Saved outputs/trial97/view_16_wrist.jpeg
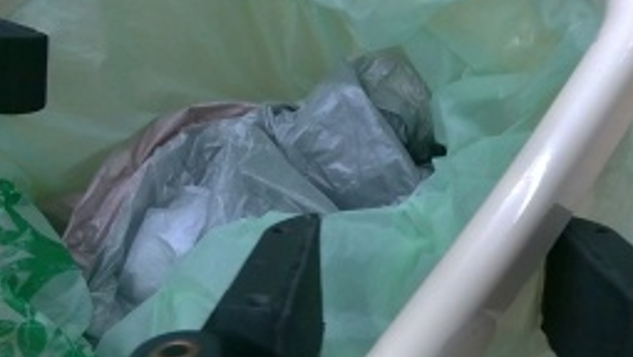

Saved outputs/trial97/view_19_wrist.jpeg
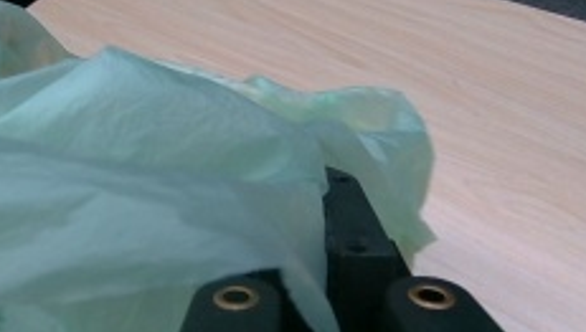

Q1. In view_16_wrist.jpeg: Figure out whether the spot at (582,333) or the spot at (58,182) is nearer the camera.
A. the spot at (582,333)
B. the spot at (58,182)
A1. A. the spot at (582,333)

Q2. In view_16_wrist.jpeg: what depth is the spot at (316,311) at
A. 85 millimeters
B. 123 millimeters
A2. A. 85 millimeters

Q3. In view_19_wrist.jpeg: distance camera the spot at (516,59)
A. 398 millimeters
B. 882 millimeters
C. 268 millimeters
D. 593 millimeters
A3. A. 398 millimeters

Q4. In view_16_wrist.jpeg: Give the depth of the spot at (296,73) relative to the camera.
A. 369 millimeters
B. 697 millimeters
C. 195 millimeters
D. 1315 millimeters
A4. C. 195 millimeters

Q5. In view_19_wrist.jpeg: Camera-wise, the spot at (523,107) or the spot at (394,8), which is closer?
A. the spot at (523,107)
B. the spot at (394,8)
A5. A. the spot at (523,107)

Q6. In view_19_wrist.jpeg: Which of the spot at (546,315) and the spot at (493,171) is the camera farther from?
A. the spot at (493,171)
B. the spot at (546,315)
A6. A. the spot at (493,171)

